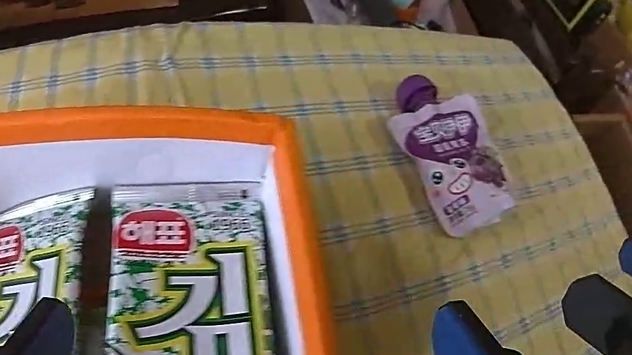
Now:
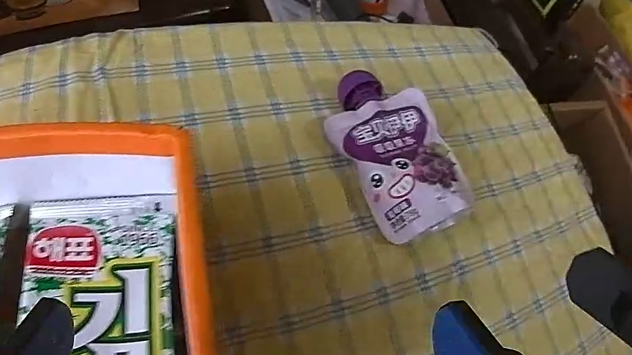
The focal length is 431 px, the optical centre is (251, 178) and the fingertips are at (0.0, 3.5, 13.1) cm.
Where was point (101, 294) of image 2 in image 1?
[196, 277]
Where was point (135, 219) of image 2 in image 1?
[224, 205]
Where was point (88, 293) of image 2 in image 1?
[182, 276]
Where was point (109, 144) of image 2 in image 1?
[206, 129]
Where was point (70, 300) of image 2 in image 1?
[163, 283]
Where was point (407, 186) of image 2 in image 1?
[465, 184]
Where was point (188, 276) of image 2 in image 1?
[292, 259]
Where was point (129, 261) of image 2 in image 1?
[223, 245]
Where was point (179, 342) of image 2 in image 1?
[276, 324]
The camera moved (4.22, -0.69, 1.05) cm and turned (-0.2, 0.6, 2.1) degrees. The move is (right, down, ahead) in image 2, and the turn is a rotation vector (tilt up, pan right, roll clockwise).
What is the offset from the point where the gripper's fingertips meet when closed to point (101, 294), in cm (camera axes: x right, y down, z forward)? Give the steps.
Match in image 1: (196, 277)
Lens distortion: too large to triangulate
Estimated depth ~ 18.1 cm
Right of the camera ~ -6.8 cm
Down from the camera ~ 5.2 cm
From the fingertips = (right, down, depth) - fingertips = (-6.8, 5.2, 18.1) - (0.0, 3.5, 13.1) = (-6.8, 1.7, 5.0) cm
Between the fingers? no
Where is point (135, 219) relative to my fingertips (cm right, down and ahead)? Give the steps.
Match in image 1: (224, 205)
Lens distortion: small
Without the rotation = (224, 205) rotated by (0.2, -0.6, -2.1) degrees = (220, 205)
Disparity in x = 220 - 135 = 85 px
Pixels from centre = 220 - 251 = -31 px
Depth = (focal length * move right - pixels from centre * move ahead) / disparity = (431 * 4.22 - (-31) * 1.05) / 85 = (1818.82 - (-32.55)) / 85 = 1851.37 / 85 = 21.8 cm
Right of the camera = (x - centre x) * depth / focal length = (135 - 251) * 21.8 / 431 = -5.9 cm
Down from the camera = (y - centre y) * depth / focal length = (219 - 178) * 21.8 / 431 = 2.1 cm
From the fingertips = (right, down, depth) - fingertips = (-5.9, 2.1, 21.8) - (0.0, 3.5, 13.1) = (-5.9, -1.4, 8.7) cm
Between the fingers? no
